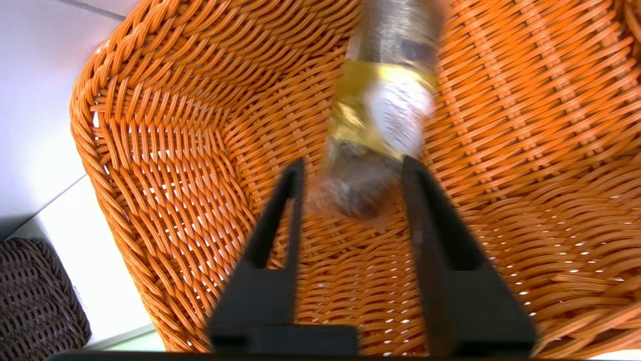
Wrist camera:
point (x=594, y=148) camera range - 16 centimeters.
point (x=400, y=266) camera range - 18 centimeters.
the cookie roll located at (x=380, y=110) camera range - 15 centimeters.
point (x=301, y=104) camera range - 22 centimeters.
point (x=617, y=219) camera range - 13 centimeters.
